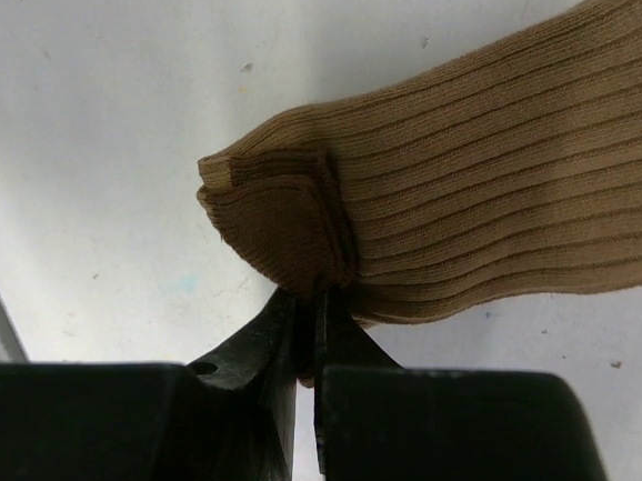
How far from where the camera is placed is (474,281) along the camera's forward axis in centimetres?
12.3

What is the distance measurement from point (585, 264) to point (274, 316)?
0.083 metres

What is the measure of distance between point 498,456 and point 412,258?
9.4 centimetres

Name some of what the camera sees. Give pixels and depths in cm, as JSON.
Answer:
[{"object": "ribbed tan sock", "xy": [484, 181], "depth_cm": 11.1}]

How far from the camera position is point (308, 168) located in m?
0.121

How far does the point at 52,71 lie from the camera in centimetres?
15.1

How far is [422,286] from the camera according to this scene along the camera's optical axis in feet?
0.415

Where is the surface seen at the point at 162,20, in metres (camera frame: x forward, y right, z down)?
(0.128, -0.047, -0.065)

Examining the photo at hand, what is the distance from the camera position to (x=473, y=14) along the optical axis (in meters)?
0.101

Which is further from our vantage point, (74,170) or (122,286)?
(122,286)

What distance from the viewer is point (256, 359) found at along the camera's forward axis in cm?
8.1

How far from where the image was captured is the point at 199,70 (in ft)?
0.433

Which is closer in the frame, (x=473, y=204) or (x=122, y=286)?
(x=473, y=204)

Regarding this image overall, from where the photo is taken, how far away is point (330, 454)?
1.19 inches

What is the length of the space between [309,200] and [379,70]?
39mm

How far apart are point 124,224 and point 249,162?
0.082 metres

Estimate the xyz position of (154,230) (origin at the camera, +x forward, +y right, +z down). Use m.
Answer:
(0.171, -0.065, -0.004)

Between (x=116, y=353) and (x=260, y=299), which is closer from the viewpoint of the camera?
(x=260, y=299)
